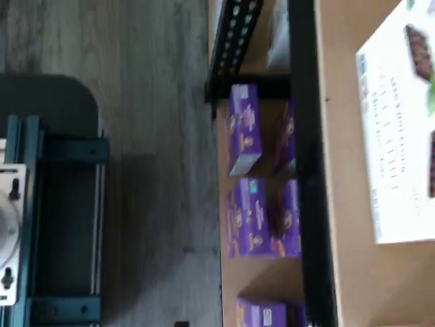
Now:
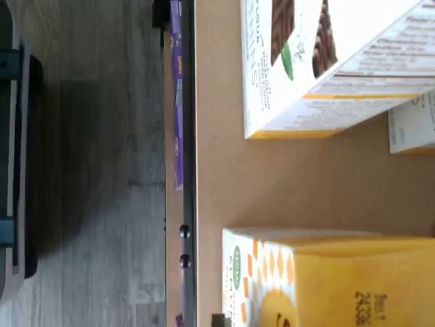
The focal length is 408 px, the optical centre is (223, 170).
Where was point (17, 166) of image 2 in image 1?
[98, 242]
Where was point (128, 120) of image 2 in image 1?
[182, 189]
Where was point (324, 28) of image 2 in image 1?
out of view
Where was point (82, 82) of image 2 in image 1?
[141, 156]
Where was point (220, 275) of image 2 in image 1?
out of view
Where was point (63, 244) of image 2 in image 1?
[122, 312]
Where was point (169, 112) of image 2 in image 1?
[223, 182]
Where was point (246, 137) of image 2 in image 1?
[377, 242]
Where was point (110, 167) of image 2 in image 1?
[166, 235]
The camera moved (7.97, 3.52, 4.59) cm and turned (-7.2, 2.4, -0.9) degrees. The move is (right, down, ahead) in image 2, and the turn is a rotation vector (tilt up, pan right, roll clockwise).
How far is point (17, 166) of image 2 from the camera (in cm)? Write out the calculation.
Same point in image 1: (98, 242)
Lens distortion: small
With the camera's turn undone = (98, 242) rotated by (7.2, -2.4, 0.9) degrees = (80, 189)
Shift in x = 80 - 17 = 63 px
Pixels from centre = 80 - 223 = -143 px
Depth = (focal length · move right - pixels from centre · move ahead) / shift = (408 · 7.97 - (-143) · 4.59) / 63 = (3251.76 - (-656.37)) / 63 = 3908.13 / 63 = 62.0 cm
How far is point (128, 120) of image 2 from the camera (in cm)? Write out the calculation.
Same point in image 1: (182, 189)
Lens distortion: small
With the camera's turn undone = (182, 189) rotated by (7.2, -2.4, 0.9) degrees = (165, 137)
Shift in x = 165 - 128 = 37 px
Pixels from centre = 165 - 223 = -58 px
Depth = (focal length · move right - pixels from centre · move ahead) / shift = (408 · 7.97 - (-58) · 4.59) / 37 = (3251.76 - (-266.22)) / 37 = 3517.98 / 37 = 95.1 cm
